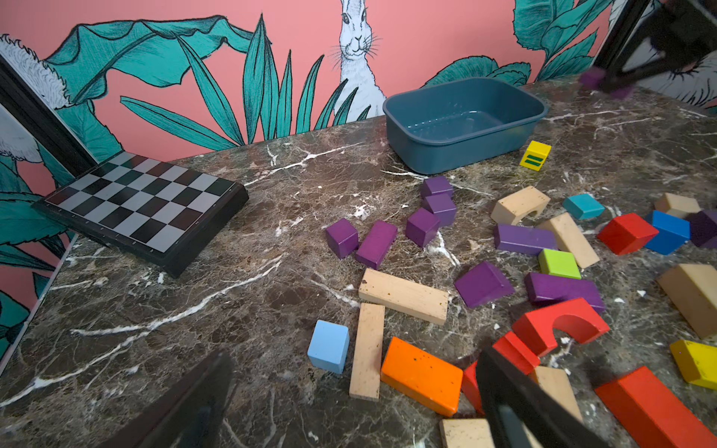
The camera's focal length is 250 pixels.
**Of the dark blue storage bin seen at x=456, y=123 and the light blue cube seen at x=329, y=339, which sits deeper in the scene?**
The dark blue storage bin.

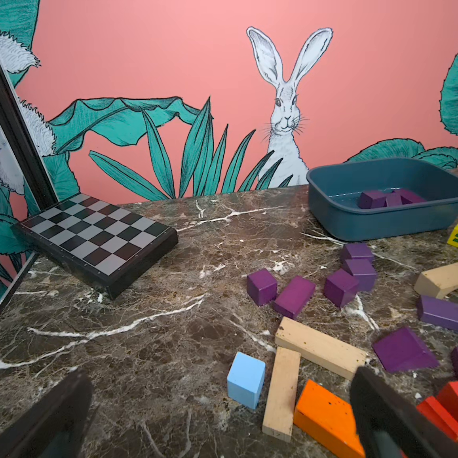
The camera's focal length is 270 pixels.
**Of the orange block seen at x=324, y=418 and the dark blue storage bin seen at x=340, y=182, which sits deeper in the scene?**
The dark blue storage bin.

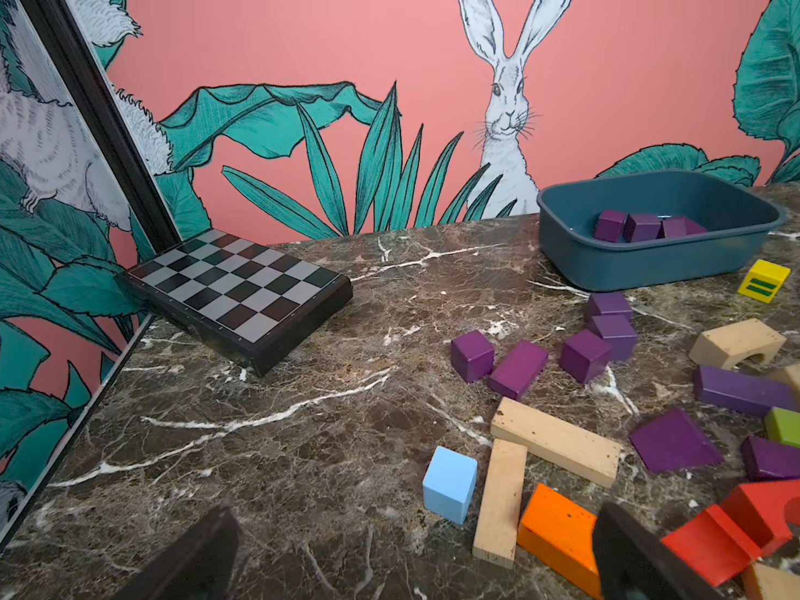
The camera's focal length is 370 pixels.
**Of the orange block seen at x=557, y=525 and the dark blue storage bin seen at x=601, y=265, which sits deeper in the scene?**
The dark blue storage bin.

